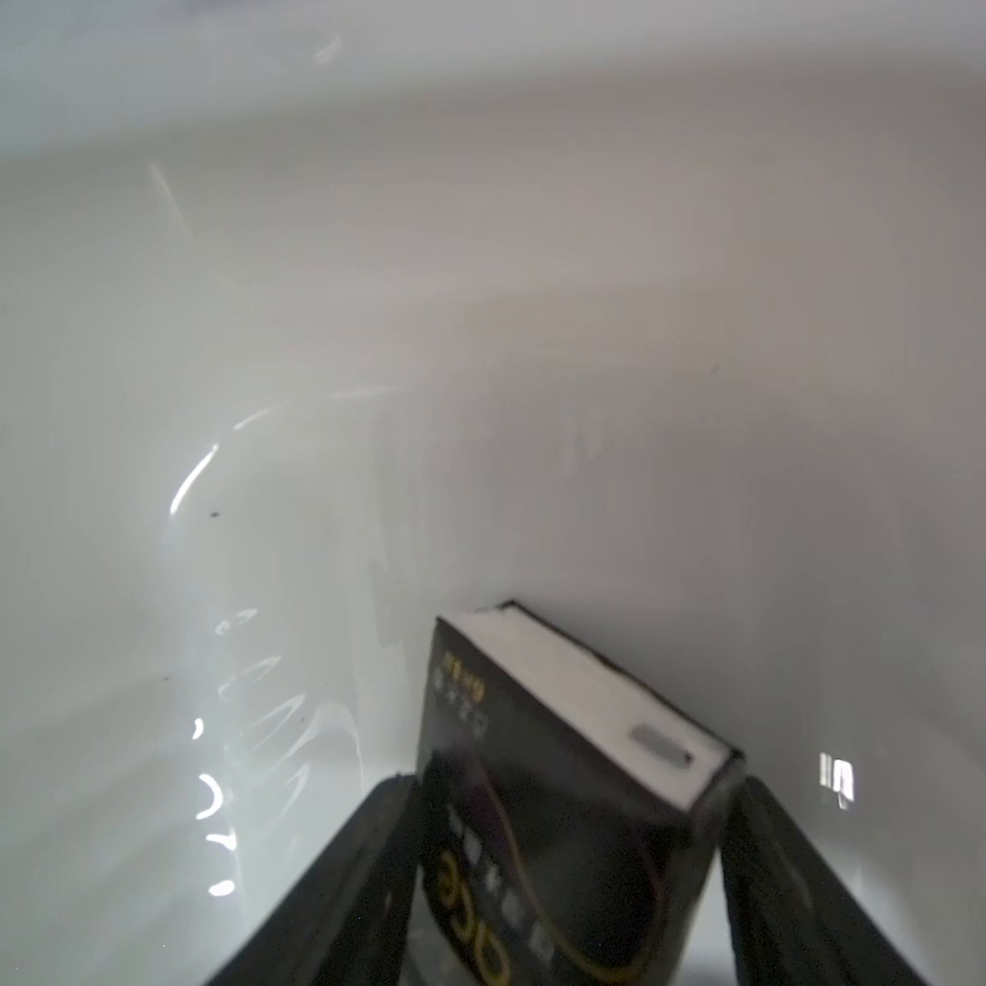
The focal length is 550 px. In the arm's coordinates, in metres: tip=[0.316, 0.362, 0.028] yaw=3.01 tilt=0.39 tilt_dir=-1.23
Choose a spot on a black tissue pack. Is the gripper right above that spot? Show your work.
Black tissue pack: pixel (531, 718)
Spot straight below the gripper: (578, 809)
Error right in the image: about -0.004 m
Error up in the image: about 0.023 m
Image right, in the arm's axes = (cos(yaw), sin(yaw)) = (cos(3.01), sin(3.01)) = (-0.991, 0.131)
Image up, in the arm's axes = (-sin(yaw), cos(yaw)) = (-0.131, -0.991)
Move = error right * image right + error up * image up = -0.004 * (-0.991, 0.131) + 0.023 * (-0.131, -0.991) = (0.001, -0.023) m
Goal = tip + move = (0.316, 0.362) + (0.001, -0.023) = (0.317, 0.339) m
Length of the move = sqrt(0.001^2 + (-0.023)^2) = 0.023 m
Lined up (within 0.02 m)? 0.023 >= 0.02, so no
